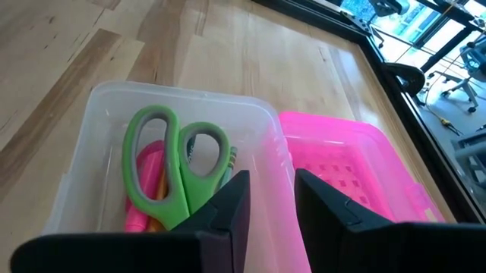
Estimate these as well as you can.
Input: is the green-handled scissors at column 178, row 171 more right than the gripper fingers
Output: no
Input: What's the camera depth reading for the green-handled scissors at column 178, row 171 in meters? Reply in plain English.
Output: About 0.152 m from the camera.
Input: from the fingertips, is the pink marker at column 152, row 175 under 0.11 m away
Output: yes
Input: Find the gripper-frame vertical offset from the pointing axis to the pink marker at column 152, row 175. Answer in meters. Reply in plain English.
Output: It's 0.020 m down.
